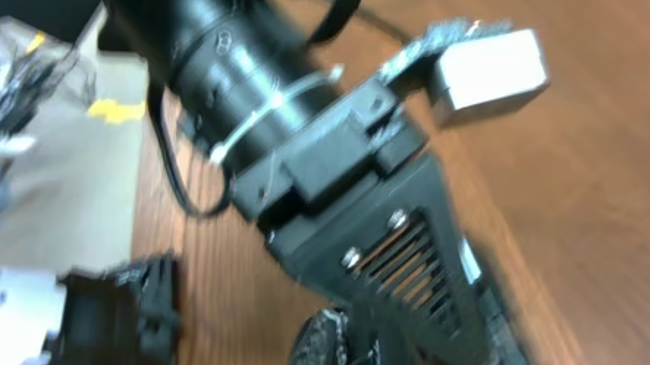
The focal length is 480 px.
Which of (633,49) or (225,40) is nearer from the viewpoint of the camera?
(225,40)

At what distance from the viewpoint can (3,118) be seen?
2366mm

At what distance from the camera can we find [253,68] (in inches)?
6.83

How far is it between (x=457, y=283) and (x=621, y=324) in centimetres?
35.1

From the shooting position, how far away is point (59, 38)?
16.7 cm

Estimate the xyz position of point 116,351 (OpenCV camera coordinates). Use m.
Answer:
(-0.144, 0.117, 0.351)

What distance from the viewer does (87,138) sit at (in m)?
2.181

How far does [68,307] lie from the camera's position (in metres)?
0.344

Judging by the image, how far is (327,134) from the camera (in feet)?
0.498

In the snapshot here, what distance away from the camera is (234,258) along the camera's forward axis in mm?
561

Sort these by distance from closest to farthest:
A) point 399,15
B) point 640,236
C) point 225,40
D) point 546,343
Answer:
point 225,40 → point 546,343 → point 640,236 → point 399,15

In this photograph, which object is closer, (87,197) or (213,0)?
(213,0)

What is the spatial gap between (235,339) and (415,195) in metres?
0.387

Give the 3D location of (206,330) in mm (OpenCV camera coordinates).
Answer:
(-120, 152, 510)

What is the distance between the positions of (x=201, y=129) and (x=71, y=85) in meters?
2.647

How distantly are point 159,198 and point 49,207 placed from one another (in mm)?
1543

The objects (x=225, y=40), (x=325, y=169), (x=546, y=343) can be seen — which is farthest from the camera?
(x=546, y=343)

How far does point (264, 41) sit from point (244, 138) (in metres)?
0.037

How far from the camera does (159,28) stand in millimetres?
181

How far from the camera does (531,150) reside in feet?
1.873

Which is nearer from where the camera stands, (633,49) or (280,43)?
(280,43)

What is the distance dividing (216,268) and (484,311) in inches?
16.62

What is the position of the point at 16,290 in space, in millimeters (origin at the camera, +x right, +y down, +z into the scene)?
(-196, 69, 327)
